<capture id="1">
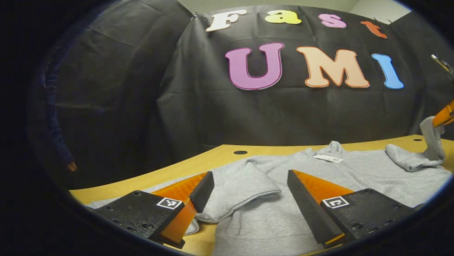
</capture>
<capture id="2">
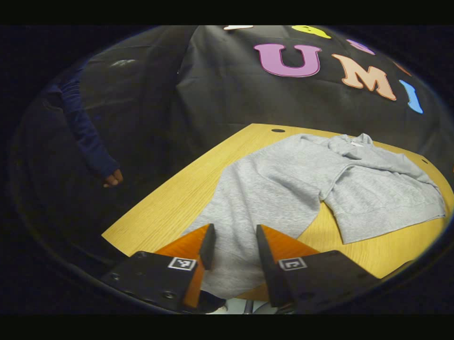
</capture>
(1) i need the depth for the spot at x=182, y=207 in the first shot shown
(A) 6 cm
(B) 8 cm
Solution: (B)
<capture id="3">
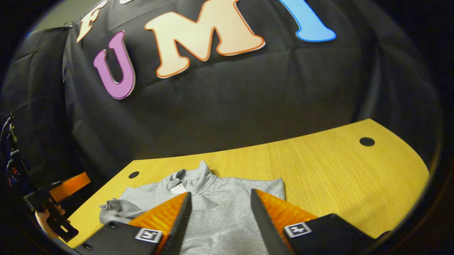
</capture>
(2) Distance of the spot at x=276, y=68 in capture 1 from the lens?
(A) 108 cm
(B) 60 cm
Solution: (B)
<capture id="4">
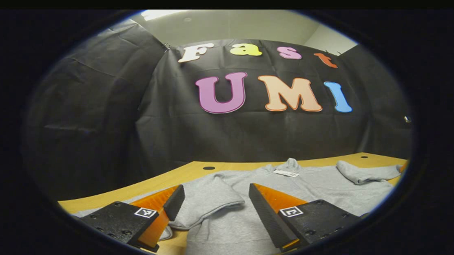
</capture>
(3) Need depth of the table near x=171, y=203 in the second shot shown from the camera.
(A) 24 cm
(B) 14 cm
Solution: (A)
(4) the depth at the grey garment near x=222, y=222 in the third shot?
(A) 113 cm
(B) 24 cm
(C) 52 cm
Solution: (B)
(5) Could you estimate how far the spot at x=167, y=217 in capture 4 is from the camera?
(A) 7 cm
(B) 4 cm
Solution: (A)
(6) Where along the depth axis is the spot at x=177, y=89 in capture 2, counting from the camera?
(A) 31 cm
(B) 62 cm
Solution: (B)
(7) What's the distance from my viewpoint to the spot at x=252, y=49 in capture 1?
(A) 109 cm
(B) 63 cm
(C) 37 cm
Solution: (B)
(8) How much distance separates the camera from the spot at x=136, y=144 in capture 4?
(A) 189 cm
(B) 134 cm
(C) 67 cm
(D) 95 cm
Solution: (C)
